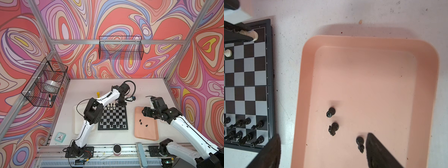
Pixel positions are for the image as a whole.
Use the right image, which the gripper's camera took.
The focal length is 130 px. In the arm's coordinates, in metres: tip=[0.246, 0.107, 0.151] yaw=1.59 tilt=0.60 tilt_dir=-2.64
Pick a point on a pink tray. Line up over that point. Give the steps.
Pink tray: pixel (362, 77)
Going straight down, the gripper lands at: (344, 103)
Error right in the picture ≈ 0.032 m
Error up in the picture ≈ 0.043 m
Picture right, in the arm's axes = (cos(yaw), sin(yaw)) = (cos(1.59), sin(1.59)) = (-0.019, 1.000)
Picture up, in the arm's axes = (-sin(yaw), cos(yaw)) = (-1.000, -0.019)
Move = error right · picture right + error up · picture up = 0.032 · (-0.019, 1.000) + 0.043 · (-1.000, -0.019) = (-0.044, 0.031) m
Target = tip + move = (0.246, 0.107) + (-0.044, 0.031) = (0.202, 0.138) m
Length of the move = √((-0.044)² + 0.031²) = 0.054 m
Lined up before moving (within 0.02 m)? 0.054 ≥ 0.02, so no
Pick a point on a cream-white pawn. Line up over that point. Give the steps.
Cream-white pawn: pixel (254, 34)
Going straight down, the gripper lands at: (344, 103)
Error right in the picture ≈ -0.160 m
Error up in the picture ≈ 0.116 m
Picture right, in the arm's axes = (cos(yaw), sin(yaw)) = (cos(1.59), sin(1.59)) = (-0.019, 1.000)
Picture up, in the arm's axes = (-sin(yaw), cos(yaw)) = (-1.000, -0.019)
Move = error right · picture right + error up · picture up = -0.160 · (-0.019, 1.000) + 0.116 · (-1.000, -0.019) = (-0.113, -0.162) m
Target = tip + move = (0.246, 0.107) + (-0.113, -0.162) = (0.133, -0.055) m
Length of the move = √((-0.113)² + (-0.162)²) = 0.198 m
Lined up before moving (within 0.02 m)? 0.198 ≥ 0.02, so no
